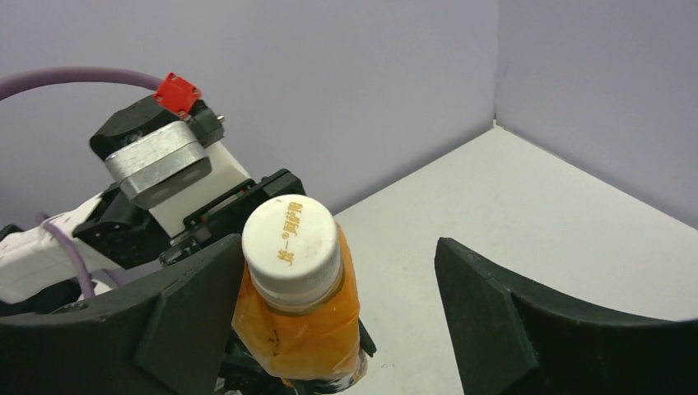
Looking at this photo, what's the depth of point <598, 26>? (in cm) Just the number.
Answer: 60.8
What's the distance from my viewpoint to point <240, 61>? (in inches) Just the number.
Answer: 22.9
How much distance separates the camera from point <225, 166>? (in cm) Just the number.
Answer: 21.1
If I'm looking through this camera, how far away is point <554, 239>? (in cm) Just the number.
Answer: 67.5
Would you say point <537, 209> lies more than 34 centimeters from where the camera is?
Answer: Yes.
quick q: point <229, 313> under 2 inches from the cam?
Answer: No.
